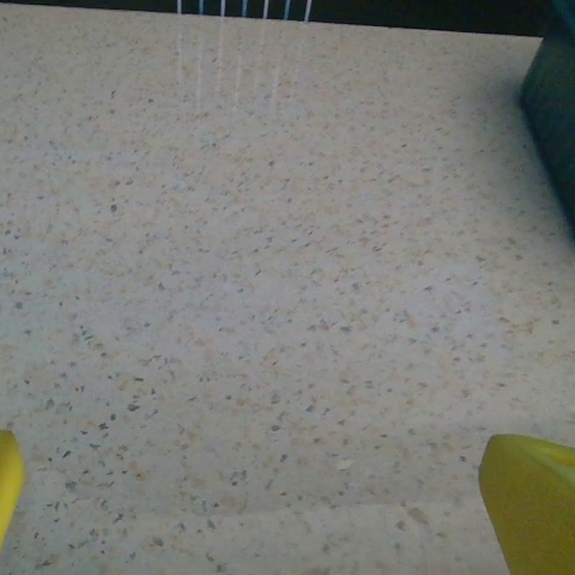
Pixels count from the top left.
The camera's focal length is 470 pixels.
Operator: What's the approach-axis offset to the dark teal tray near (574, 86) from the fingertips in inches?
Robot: 9.0 in.
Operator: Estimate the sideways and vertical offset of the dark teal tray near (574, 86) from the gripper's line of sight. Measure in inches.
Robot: 7.4 in right, 2.1 in up.
